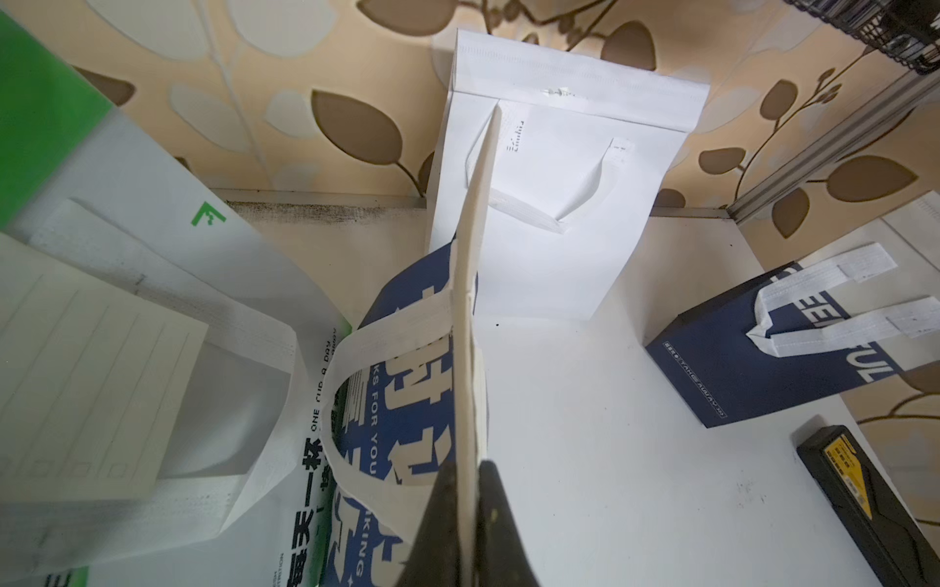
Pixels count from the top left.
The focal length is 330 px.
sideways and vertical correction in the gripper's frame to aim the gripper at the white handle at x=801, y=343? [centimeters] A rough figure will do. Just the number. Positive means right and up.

34, -11

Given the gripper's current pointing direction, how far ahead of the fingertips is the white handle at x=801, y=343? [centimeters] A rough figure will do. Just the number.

21

